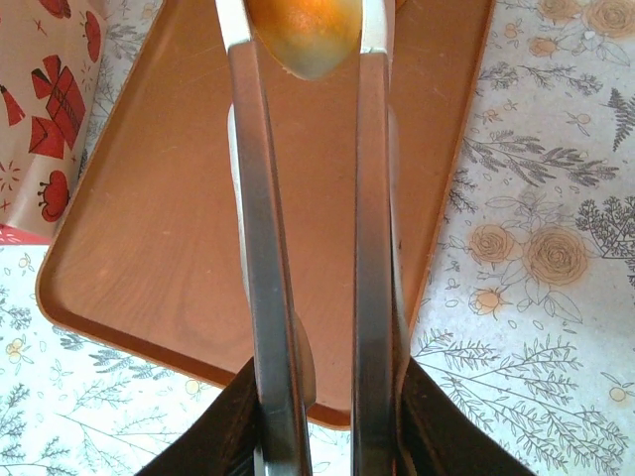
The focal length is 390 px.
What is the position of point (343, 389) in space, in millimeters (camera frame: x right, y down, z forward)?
(16, 94, 246)

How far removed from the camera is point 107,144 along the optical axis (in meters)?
0.308

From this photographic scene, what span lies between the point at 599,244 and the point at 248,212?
0.856ft

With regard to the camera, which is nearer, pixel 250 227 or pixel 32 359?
pixel 250 227

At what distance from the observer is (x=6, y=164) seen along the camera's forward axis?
0.241m

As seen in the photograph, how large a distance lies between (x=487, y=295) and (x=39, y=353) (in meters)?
0.322

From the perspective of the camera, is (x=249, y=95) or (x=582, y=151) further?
(x=582, y=151)

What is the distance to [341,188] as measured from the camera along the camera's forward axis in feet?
0.912

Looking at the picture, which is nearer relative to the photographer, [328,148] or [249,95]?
[249,95]

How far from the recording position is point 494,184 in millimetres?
269

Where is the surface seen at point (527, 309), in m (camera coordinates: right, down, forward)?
(0.134, 0.044, 0.247)

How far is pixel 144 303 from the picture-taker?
277 millimetres

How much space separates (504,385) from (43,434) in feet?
1.025

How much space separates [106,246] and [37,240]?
0.051 meters

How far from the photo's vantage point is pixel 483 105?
285 millimetres

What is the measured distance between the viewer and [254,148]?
8.5cm

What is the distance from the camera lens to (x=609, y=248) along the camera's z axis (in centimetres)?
24.9

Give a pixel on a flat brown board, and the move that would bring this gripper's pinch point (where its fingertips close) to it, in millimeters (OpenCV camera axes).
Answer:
(149,228), offset (-130, -42, 194)
